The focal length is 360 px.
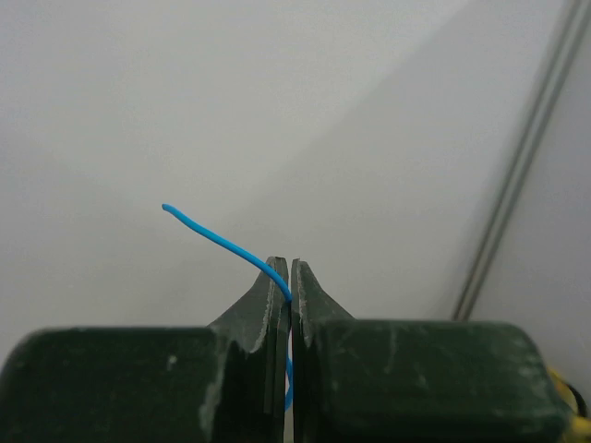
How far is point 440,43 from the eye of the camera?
48.0 centimetres

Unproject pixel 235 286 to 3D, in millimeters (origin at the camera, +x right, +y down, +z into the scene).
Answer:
(-87, 91, 525)

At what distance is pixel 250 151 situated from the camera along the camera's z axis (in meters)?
0.445

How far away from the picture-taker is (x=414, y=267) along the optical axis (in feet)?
2.157

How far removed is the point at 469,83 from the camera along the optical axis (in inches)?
20.67

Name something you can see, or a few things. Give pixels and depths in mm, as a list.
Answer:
- back wall (277, 112): 437 mm

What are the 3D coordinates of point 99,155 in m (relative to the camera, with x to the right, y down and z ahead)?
(-0.209, -0.072, 0.382)

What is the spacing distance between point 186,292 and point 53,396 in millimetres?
492

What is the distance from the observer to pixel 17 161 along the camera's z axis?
355 mm

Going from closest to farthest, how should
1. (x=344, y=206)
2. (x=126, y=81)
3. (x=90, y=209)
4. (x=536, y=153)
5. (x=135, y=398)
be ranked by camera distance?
1. (x=135, y=398)
2. (x=126, y=81)
3. (x=90, y=209)
4. (x=344, y=206)
5. (x=536, y=153)

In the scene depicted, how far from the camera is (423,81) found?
495mm

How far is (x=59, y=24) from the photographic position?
1.065 feet

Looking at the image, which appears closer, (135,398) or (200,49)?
(135,398)

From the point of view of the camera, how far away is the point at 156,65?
36.7 centimetres

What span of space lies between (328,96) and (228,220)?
0.662 feet

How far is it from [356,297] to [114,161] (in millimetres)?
437

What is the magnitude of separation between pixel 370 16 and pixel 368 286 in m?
0.414

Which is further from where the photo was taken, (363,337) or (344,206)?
(344,206)
